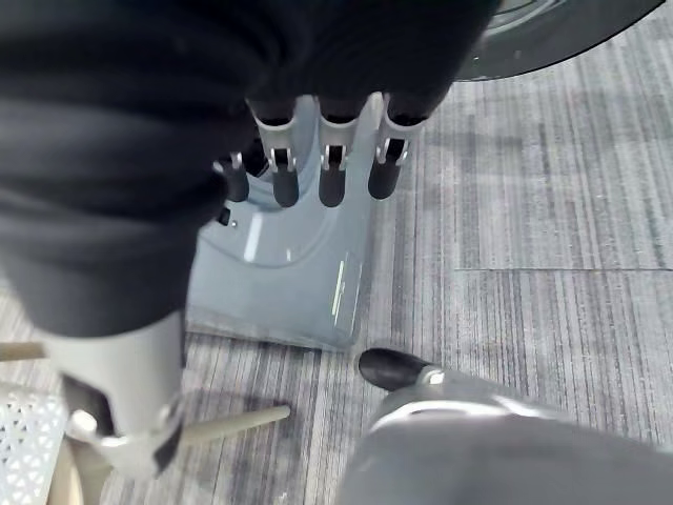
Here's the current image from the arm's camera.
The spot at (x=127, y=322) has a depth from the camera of 2.4 inches.
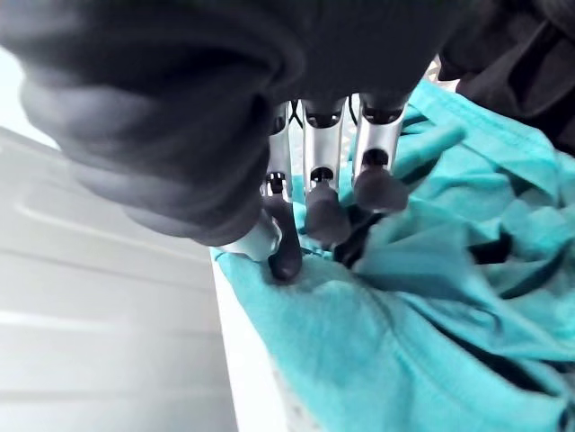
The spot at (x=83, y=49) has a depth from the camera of 1.5 inches.
